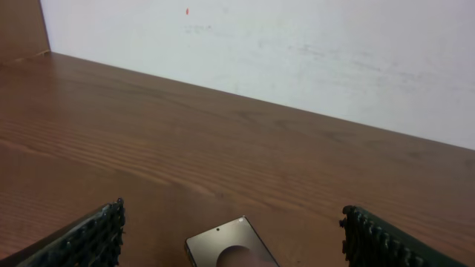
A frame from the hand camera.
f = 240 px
Given the wrist camera frame, should the end effector be moved up or down to point directly at the phone at (226,247)?
Answer:
down
Advance the TCP 9.5 inches along its approach direction: would it remain short of the phone at (226,247)? (Y/N)
Answer:
N
distance left right from fingers to the phone at (226,247)? Use inches.
Answer:
0.5 inches left
